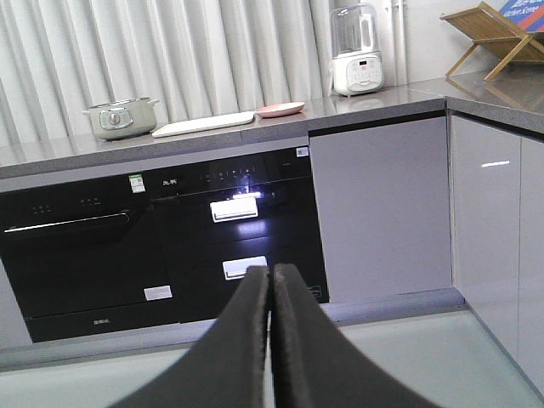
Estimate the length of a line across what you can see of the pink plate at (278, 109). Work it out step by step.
Real span ≈ 17.3 cm
Edge pixels: (258, 113), (303, 106)
Span in the image = sqrt((303 - 258)^2 + (113 - 106)^2) = 46 px
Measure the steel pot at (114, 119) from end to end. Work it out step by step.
Real span ≈ 24.0 cm
Edge pixels: (91, 124), (154, 113)
Span in the image = sqrt((154 - 91)^2 + (124 - 113)^2) = 64 px
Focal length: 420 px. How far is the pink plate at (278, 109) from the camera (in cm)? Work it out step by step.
Distance from the camera = focal length * real span / span in the image = 420 * 17.3 / 46 = 158.0 cm
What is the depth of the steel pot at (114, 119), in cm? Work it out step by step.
Distance from the camera = focal length * real span / span in the image = 420 * 24.0 / 64 = 157.5 cm
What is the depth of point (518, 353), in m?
1.184
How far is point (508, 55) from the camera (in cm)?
150.7
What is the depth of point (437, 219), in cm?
153.8
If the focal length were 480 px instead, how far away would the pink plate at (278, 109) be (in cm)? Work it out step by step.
Distance from the camera = focal length * real span / span in the image = 480 * 17.3 / 46 = 180.5 cm
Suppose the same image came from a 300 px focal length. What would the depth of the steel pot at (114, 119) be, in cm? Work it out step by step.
Distance from the camera = focal length * real span / span in the image = 300 * 24.0 / 64 = 112.5 cm
